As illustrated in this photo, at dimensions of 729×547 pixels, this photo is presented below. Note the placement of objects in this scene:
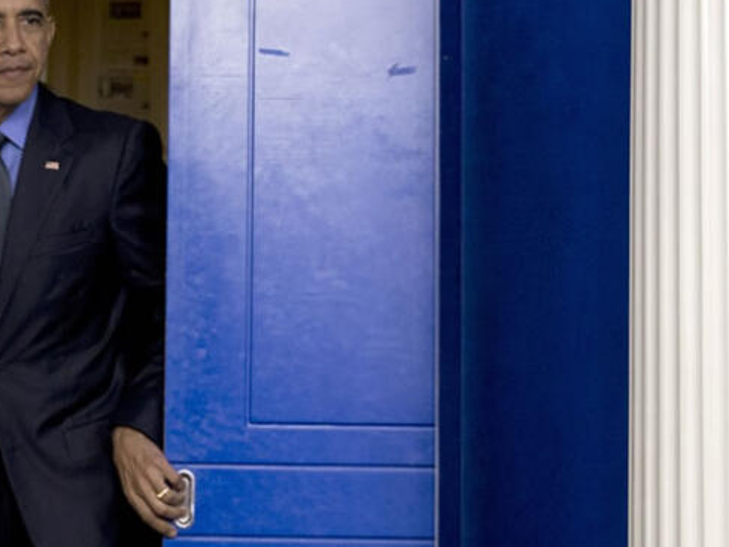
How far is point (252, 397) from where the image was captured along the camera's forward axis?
10.8 feet

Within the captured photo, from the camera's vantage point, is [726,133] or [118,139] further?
[118,139]

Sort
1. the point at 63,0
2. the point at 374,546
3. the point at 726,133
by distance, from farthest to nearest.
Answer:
the point at 63,0
the point at 374,546
the point at 726,133

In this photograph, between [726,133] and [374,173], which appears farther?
[374,173]

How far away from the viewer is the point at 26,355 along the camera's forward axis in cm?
333

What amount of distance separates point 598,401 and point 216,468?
33.8 inches

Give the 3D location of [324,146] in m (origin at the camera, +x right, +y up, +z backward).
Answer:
(-0.08, 0.26, -3.34)

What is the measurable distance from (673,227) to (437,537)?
4.41 ft

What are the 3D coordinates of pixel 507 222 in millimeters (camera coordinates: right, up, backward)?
(252, 89, -2887)

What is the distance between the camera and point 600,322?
2801 millimetres

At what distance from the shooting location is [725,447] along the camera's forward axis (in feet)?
6.09

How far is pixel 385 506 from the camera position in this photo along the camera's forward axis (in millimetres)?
3262

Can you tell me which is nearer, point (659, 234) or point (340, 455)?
point (659, 234)

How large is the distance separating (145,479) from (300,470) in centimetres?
31

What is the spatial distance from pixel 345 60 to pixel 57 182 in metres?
0.65

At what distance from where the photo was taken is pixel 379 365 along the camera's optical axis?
130 inches

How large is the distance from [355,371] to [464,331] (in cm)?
39

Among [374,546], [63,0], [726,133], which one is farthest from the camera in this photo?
[63,0]

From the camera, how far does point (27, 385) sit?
331cm

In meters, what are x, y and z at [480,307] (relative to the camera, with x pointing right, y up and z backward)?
(0.21, -0.06, -2.93)

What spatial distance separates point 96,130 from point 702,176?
186 centimetres

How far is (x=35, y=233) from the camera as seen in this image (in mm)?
3362

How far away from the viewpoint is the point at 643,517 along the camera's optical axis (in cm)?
191
